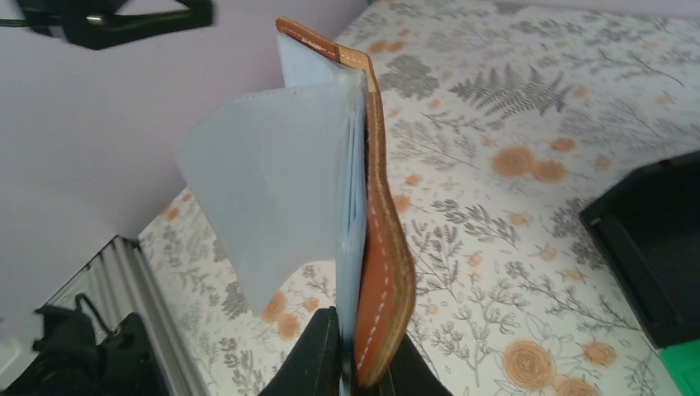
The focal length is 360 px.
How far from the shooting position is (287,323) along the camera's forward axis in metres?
0.42

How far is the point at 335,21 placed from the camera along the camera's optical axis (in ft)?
2.48

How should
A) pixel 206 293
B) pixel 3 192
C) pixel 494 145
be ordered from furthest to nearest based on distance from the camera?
1. pixel 3 192
2. pixel 206 293
3. pixel 494 145

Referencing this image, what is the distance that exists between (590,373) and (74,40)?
17.01 inches

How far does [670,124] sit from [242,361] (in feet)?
1.76

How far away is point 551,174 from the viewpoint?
1.263 feet

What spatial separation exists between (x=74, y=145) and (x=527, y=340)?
0.69 meters

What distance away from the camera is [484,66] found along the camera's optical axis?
1.686 ft

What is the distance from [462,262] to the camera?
1.232ft

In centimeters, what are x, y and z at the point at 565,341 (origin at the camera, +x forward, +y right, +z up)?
(30.1, 18.3, -12.1)

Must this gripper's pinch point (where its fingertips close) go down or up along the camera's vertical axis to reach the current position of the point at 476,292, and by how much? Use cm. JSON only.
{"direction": "down", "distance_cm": 5.7}

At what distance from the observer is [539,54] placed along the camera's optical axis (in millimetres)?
481

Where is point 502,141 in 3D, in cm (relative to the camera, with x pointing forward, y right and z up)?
(43.4, 18.5, 7.3)

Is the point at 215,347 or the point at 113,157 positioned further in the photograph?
the point at 113,157

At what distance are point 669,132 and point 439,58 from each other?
0.32 meters

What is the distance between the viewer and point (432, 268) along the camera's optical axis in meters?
0.39

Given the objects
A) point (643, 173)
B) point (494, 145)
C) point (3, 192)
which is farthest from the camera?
point (3, 192)

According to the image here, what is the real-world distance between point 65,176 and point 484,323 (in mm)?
667

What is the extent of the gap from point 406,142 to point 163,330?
0.44 m

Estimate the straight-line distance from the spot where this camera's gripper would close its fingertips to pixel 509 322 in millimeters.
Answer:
285

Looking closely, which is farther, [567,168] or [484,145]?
[484,145]

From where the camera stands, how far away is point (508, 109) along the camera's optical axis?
45.5 centimetres

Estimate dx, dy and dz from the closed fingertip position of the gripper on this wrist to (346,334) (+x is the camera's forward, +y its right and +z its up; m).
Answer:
(-0.017, -0.003, 0.004)

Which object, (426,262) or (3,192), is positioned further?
(3,192)

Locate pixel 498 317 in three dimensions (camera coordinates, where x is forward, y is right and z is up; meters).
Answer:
(0.333, 0.139, -0.110)

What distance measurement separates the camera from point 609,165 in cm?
36.4

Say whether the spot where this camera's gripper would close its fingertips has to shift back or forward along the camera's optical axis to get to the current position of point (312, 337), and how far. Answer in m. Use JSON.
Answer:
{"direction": "back", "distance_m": 0.022}
